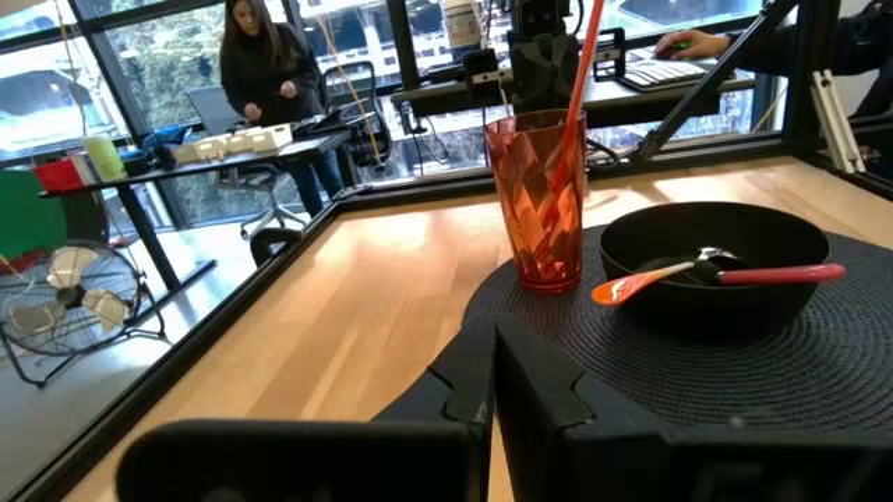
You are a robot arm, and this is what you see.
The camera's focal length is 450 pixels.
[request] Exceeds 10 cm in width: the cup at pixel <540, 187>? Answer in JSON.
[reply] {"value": false}
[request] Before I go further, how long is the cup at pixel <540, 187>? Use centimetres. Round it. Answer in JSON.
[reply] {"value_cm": 18}
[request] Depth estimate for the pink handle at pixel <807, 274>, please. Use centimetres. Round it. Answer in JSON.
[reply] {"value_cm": 27}
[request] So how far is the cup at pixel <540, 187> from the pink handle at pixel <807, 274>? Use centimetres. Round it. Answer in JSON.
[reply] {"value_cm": 21}
